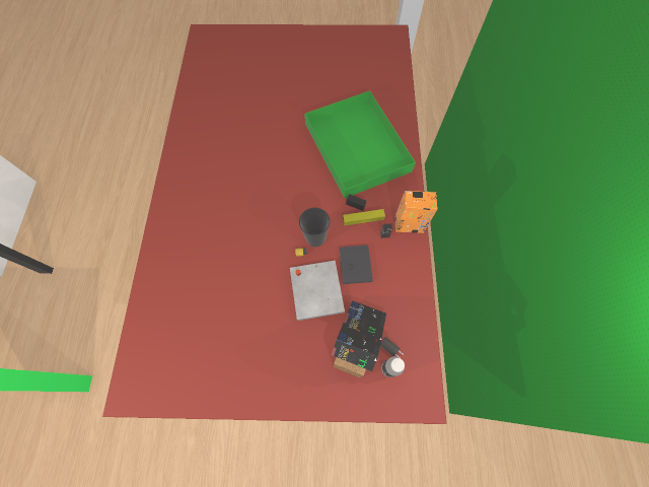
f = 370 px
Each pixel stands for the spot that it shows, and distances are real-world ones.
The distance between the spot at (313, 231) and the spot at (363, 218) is 153 mm.
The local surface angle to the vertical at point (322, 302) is 90 deg.
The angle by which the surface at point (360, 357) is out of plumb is 49 deg.
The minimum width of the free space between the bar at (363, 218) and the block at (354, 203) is 15 mm.
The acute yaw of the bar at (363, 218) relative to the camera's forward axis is 82 deg.
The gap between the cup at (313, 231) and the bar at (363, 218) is 61 mm.
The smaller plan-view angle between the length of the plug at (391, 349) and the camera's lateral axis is 40 deg.
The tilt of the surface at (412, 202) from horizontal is 2 deg.
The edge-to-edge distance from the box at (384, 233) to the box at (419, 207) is 20 mm.
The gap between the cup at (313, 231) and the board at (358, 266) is 47 mm.
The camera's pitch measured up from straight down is 22 deg.
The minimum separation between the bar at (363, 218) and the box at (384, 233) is 40 mm.
